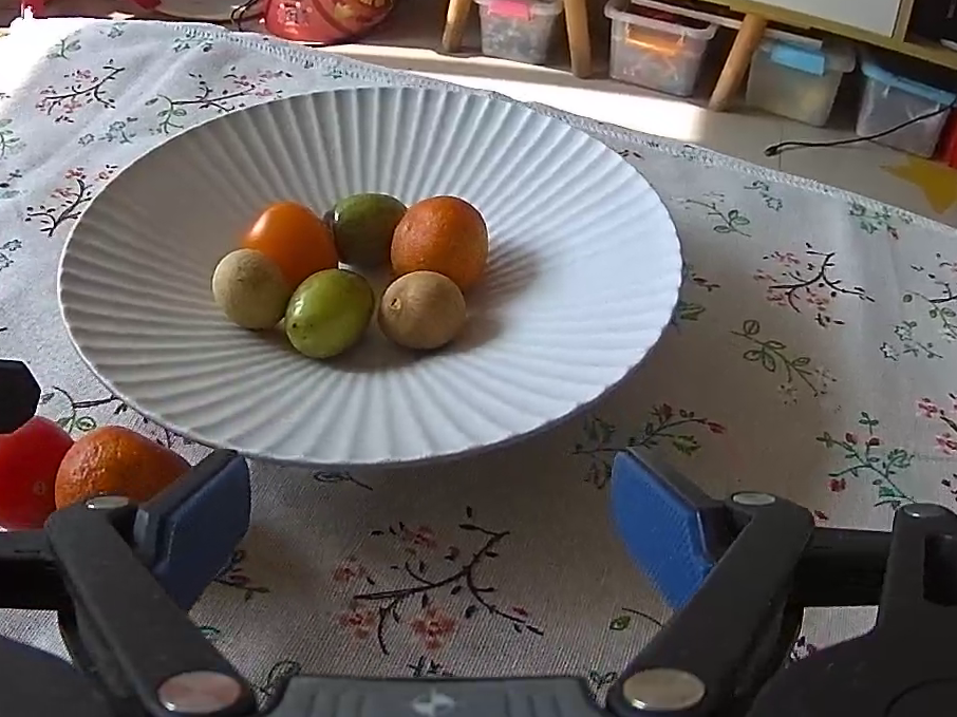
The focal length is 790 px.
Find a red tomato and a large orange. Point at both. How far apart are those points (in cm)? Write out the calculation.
Red tomato: pixel (11, 469), depth: about 19.6 cm
Large orange: pixel (438, 236), depth: about 26.8 cm
Gap across the image: about 13.9 cm
Depth gap = 26.8 - 19.6 = 7.2 cm
Total distance = sqrt(gap across the image^2 + depth gap^2) = sqrt(13.9^2 + 7.2^2) = 15.7 cm
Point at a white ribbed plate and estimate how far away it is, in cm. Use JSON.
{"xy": [574, 298], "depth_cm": 25.8}
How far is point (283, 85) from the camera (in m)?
0.428
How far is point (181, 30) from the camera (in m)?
0.463
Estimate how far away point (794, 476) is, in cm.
23.3
